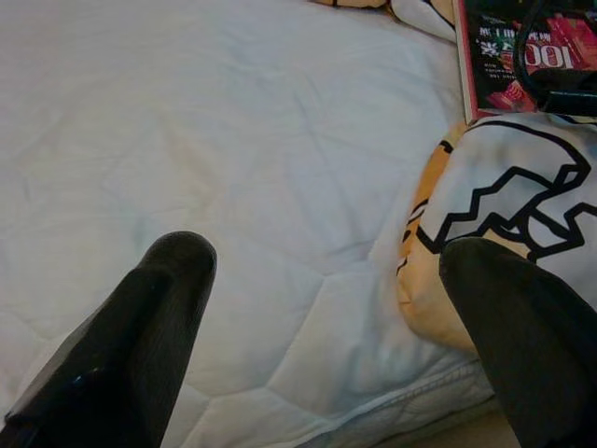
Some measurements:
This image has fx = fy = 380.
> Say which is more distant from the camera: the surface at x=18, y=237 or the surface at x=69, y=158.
The surface at x=69, y=158
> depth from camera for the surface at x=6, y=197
~318 millimetres
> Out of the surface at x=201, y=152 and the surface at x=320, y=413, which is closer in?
The surface at x=320, y=413
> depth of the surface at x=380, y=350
~258 millimetres
